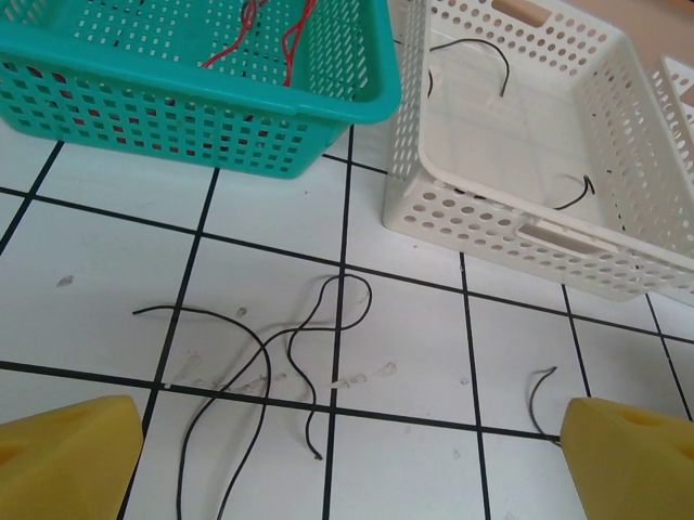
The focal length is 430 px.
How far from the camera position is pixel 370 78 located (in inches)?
10.37

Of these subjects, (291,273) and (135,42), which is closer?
(291,273)

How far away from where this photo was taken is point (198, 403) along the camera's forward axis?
0.761ft

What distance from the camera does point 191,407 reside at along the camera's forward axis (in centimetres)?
23.0

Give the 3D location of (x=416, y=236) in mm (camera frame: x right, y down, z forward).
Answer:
(56, -20, 336)

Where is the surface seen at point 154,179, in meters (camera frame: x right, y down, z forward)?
(-0.129, -0.057, 0.290)

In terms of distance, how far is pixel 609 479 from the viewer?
79mm

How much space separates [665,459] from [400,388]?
0.214 m

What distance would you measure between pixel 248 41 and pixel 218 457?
0.344 meters

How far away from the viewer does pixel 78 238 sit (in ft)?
0.832

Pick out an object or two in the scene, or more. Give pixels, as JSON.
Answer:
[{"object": "black cable", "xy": [262, 347]}]

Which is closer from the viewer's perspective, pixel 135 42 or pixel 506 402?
pixel 506 402

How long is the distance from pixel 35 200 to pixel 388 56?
0.232m

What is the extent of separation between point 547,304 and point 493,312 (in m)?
0.056

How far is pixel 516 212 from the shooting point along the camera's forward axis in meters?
0.282

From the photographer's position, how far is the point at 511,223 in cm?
29.7

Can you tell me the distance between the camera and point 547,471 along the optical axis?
0.278 metres

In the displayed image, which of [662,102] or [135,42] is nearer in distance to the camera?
[135,42]
